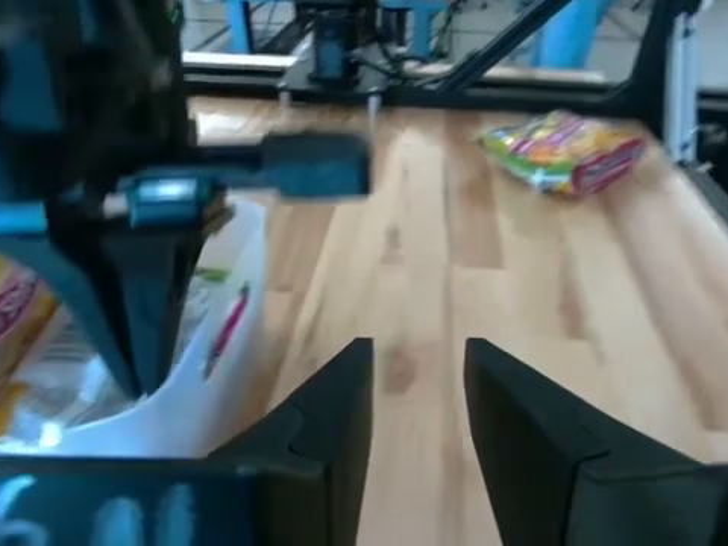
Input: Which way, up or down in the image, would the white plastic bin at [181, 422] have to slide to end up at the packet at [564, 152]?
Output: Up
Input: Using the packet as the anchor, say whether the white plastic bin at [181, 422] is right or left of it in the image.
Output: Left
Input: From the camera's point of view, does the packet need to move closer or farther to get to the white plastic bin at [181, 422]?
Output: Closer
